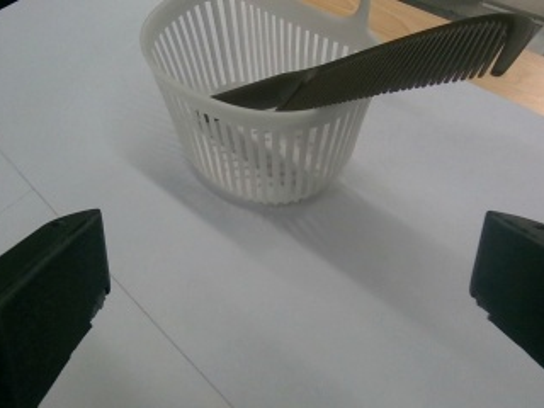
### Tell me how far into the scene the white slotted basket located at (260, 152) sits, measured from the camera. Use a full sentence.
The range from the camera to the white slotted basket located at (260, 152) is 19.8 cm.

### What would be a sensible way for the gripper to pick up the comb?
Grasp it across its solid spine.

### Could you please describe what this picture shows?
A dark comb rests in and extends over the rim of a white slotted plastic basket on a pale surface, with two dark gripper fingers visible at the sides of the view.

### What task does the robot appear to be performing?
Placing or retrieving an item at a container.

